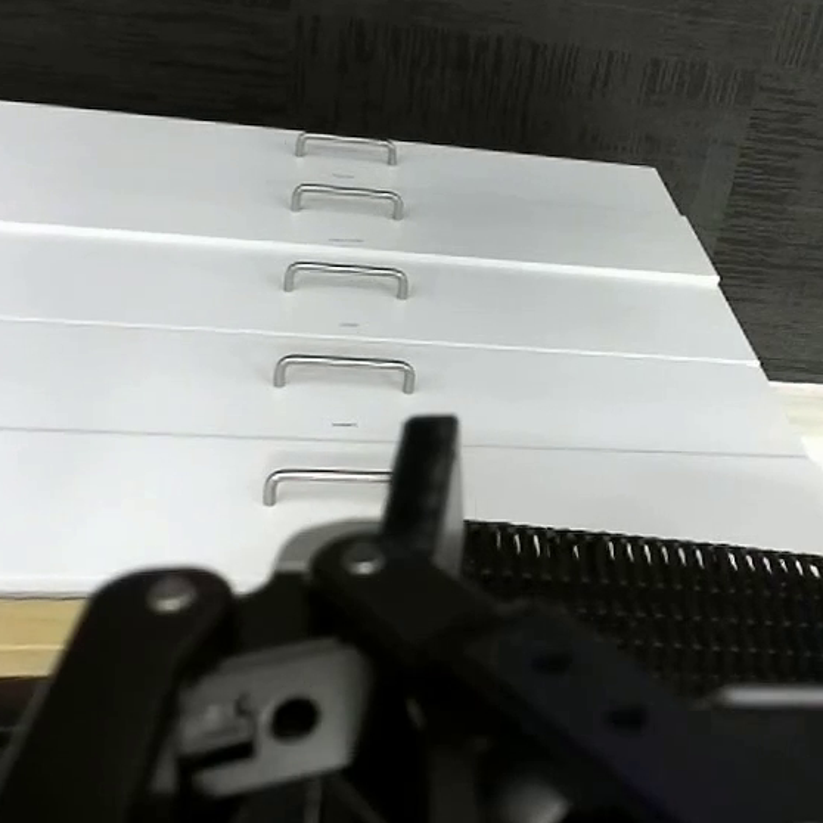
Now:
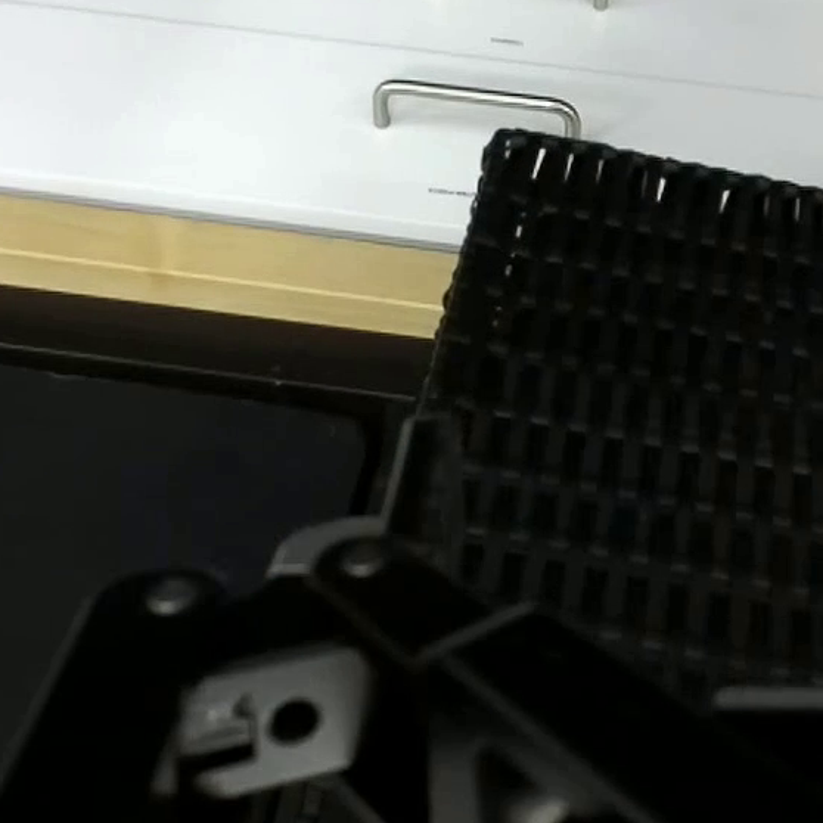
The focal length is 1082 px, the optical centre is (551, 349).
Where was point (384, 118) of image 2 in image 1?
[271, 498]
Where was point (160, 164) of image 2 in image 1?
[92, 556]
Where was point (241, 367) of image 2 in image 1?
hidden
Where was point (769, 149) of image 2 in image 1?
[554, 492]
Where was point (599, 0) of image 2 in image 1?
[407, 387]
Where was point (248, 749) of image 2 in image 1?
on the gripper
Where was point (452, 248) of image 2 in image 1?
hidden
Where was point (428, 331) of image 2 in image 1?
hidden
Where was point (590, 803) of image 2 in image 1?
on the gripper
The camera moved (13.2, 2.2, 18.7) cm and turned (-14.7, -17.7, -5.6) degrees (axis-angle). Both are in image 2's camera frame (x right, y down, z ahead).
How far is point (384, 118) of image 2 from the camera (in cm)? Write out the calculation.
Match in image 1: (271, 498)
Lens distortion: small
Without the rotation = (271, 498) rotated by (14.7, 17.7, 5.6) degrees = (613, 206)
Parallax in x = 613 - 384 = 229 px
Pixels from centre = 613 - 551 = 62 px
Depth = (focal length × move right - pixels from centre × move ahead) / parallax = (1082 × 13.2 - 62 × 18.7) / 229 = (14282.4 - 1159.4) / 229 = 13123 / 229 = 57.3 cm
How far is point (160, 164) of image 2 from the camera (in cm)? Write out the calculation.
Match in image 1: (92, 556)
Lens distortion: small
Without the rotation = (92, 556) rotated by (14.7, 17.7, 5.6) degrees = (452, 243)
Parallax in x = 452 - 160 = 292 px
Pixels from centre = 452 - 551 = -99 px
Depth = (focal length × move right - pixels from centre × move ahead) / parallax = (1082 × 13.2 - (-99) × 18.7) / 292 = (14282.4 - (-1851.3)) / 292 = 16133.7 / 292 = 55.3 cm
